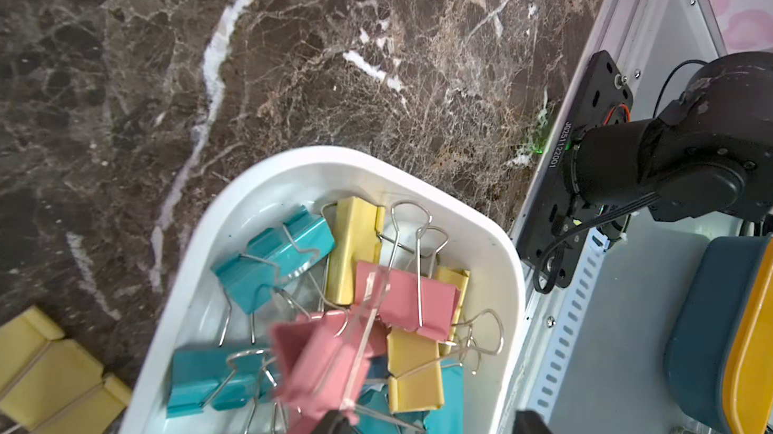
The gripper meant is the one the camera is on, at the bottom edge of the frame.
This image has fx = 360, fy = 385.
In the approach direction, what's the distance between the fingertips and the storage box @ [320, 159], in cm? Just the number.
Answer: 6.4
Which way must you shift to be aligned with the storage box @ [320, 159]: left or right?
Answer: left
